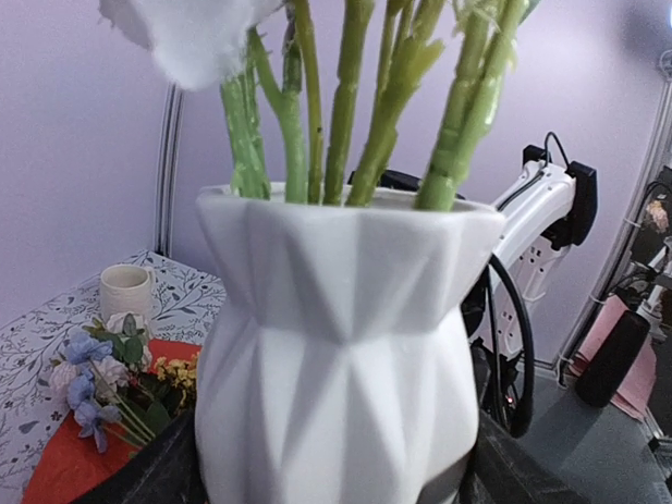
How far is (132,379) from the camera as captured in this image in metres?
0.427

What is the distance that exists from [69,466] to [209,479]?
1.320 ft

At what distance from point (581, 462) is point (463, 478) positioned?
644 mm

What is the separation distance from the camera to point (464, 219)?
0.059 metres

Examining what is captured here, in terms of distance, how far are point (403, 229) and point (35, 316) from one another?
0.733 metres

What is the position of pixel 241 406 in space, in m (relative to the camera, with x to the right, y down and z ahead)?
(-0.019, 0.031, 0.068)

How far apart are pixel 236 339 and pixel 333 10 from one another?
28.83 inches

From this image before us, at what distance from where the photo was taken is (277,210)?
5.5 cm

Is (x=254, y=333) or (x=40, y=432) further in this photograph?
(x=40, y=432)

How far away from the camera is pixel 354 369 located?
6.2 cm

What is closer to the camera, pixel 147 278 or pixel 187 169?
pixel 147 278

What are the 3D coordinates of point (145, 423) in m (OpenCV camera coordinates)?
(-0.238, 0.217, 0.390)

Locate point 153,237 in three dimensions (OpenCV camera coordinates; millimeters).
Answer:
(-465, -35, 866)

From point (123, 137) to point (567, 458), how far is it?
1044 mm

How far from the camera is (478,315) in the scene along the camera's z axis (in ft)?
0.922

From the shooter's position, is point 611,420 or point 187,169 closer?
point 611,420

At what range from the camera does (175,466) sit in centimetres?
7.1

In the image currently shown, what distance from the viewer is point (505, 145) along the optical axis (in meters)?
0.638

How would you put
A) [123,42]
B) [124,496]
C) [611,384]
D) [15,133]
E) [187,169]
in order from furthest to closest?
[187,169] > [611,384] > [123,42] > [15,133] > [124,496]

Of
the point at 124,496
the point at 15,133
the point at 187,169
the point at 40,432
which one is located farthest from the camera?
the point at 187,169

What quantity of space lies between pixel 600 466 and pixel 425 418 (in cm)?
70.9

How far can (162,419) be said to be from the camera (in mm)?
400

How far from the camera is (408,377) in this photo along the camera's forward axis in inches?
2.54
